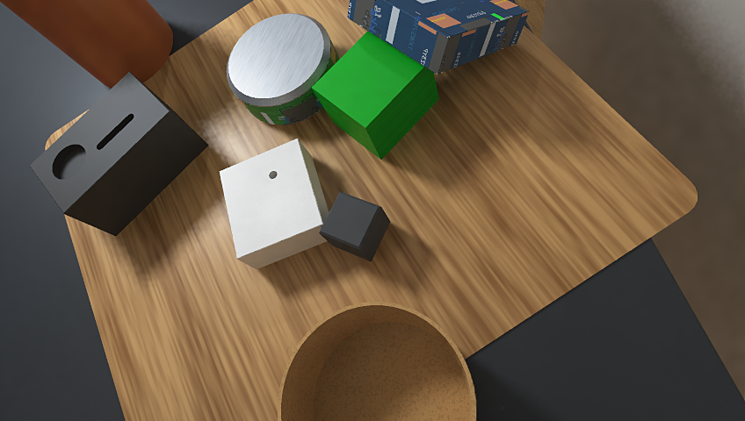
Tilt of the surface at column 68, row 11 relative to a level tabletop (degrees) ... 90
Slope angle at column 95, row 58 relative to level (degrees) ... 90
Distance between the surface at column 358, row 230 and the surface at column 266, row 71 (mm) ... 148
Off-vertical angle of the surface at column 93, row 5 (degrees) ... 0
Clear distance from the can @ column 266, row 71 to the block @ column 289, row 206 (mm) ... 30
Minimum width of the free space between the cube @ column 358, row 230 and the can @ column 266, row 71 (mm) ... 84
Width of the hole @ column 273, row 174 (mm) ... 6
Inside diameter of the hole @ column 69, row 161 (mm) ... 29
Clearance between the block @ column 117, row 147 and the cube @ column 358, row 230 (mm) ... 139
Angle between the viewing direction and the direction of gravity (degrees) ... 25
